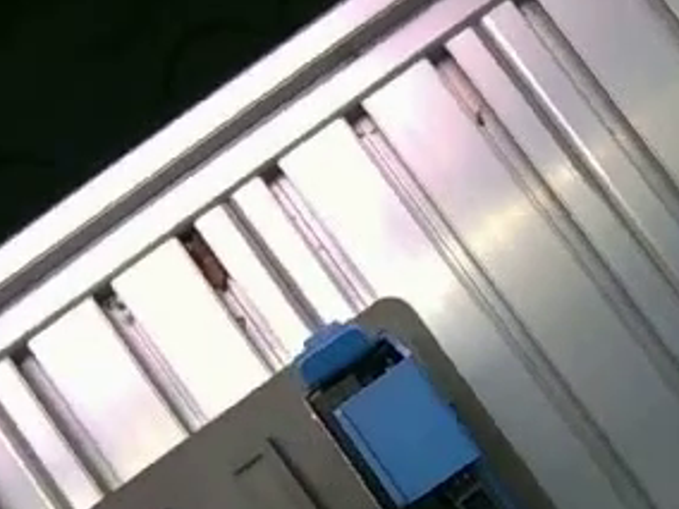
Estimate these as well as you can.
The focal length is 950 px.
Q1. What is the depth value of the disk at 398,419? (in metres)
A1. about 0.200 m

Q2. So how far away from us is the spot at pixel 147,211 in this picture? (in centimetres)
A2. about 38.2 cm

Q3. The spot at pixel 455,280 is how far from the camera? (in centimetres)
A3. about 36.6 cm

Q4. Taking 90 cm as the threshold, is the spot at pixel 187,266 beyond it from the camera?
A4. nope

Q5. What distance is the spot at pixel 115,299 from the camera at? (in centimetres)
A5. about 38.6 cm

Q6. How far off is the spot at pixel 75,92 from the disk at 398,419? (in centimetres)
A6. about 115.3 cm

